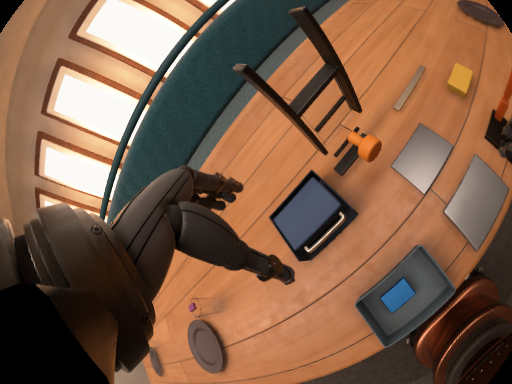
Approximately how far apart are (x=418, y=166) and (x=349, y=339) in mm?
388

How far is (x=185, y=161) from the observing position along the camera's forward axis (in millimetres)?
1652

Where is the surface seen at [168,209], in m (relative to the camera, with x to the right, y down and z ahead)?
(-0.039, 0.008, 0.075)

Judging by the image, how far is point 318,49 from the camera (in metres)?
0.19

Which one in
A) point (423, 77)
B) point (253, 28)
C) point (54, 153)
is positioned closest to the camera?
point (423, 77)

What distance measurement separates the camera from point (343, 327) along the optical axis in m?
0.28

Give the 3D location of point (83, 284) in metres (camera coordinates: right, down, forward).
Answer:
(-0.039, 0.021, 0.024)

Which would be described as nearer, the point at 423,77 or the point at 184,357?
the point at 423,77

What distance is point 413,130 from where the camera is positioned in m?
0.28

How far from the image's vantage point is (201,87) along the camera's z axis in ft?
4.16

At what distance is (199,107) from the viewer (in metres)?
1.38

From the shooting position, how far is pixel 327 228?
378 mm

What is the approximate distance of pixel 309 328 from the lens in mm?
324

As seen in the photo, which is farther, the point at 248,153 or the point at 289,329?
the point at 248,153

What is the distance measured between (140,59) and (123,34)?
364mm

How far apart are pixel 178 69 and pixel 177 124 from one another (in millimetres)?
475

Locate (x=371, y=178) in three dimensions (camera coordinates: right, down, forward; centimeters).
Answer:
(25.2, -2.9, 34.0)

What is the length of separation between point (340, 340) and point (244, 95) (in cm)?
157.3

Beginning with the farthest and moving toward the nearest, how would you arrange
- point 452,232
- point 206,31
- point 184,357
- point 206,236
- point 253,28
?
point 253,28, point 206,31, point 184,357, point 452,232, point 206,236

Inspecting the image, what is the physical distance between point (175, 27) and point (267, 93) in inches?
77.92

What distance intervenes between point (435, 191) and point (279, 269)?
36.5 centimetres

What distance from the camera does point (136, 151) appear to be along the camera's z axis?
133.8 centimetres

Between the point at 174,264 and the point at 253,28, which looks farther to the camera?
the point at 253,28
